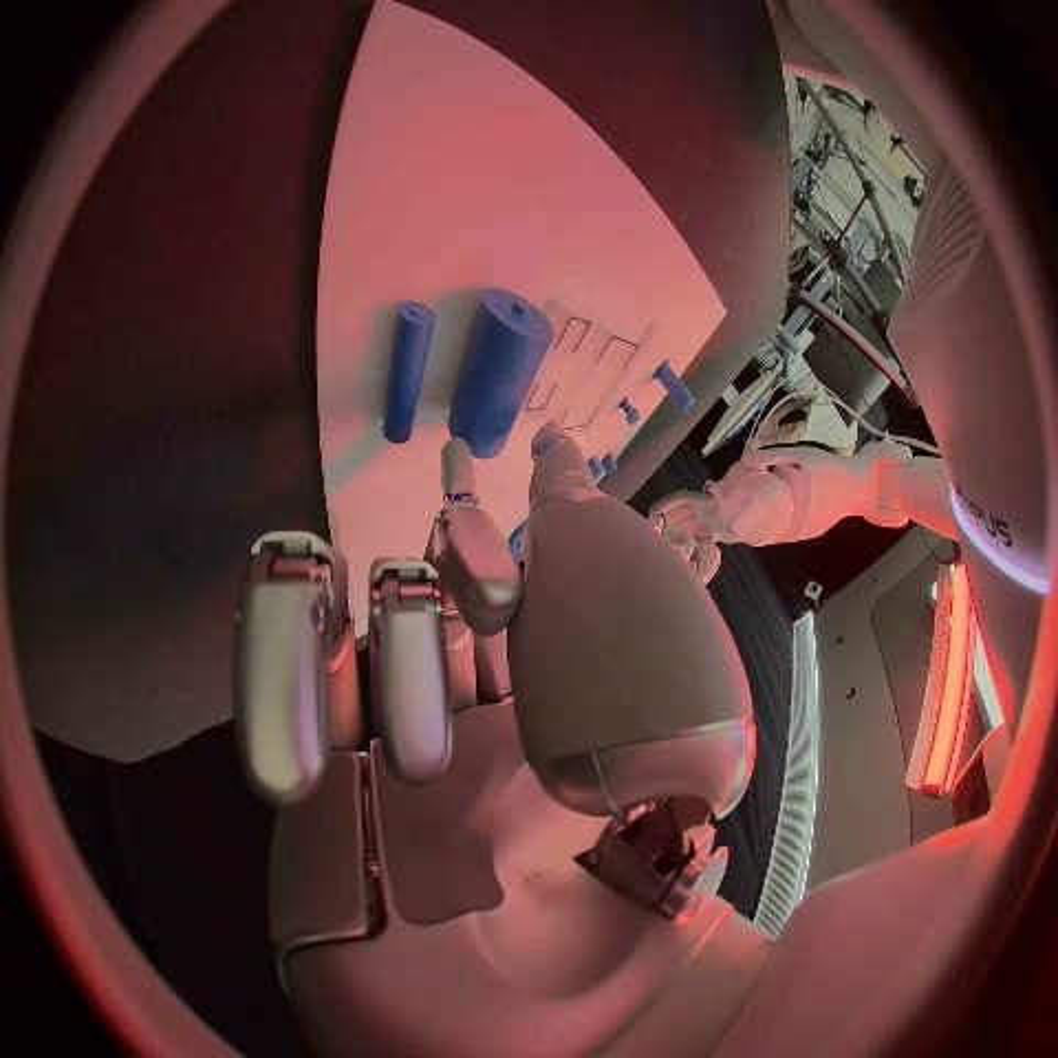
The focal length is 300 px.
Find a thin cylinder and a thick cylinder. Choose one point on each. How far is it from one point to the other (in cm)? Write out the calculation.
Thin cylinder: pixel (406, 366), depth ≈ 9.9 cm
Thick cylinder: pixel (499, 366), depth ≈ 11.0 cm
Offset across the image ≈ 3.4 cm
Depth offset = 11.0 - 9.9 = 1.1 cm
Distance = √(offset across the image² + depth offset²) = √(3.4² + 1.1²) = 3.6 cm
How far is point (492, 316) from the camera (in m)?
0.100
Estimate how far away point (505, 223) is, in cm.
9.1
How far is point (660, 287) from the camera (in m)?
0.168
